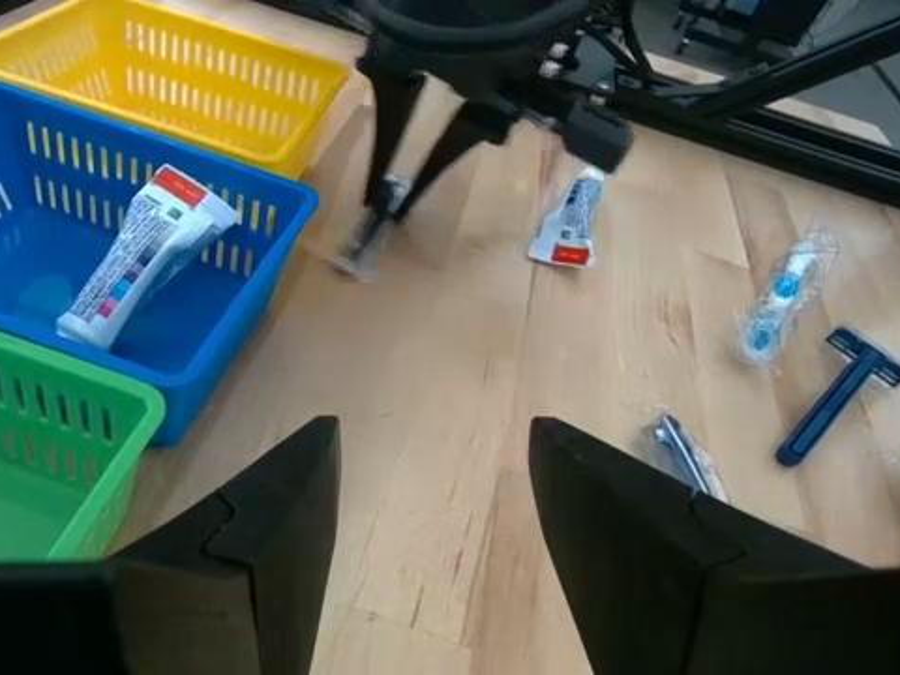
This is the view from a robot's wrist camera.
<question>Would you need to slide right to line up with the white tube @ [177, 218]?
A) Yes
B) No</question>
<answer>B</answer>
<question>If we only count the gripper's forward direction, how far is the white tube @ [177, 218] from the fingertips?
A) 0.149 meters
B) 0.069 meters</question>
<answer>A</answer>
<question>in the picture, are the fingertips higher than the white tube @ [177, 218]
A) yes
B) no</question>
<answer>B</answer>
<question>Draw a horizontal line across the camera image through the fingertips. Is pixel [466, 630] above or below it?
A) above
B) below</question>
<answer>B</answer>
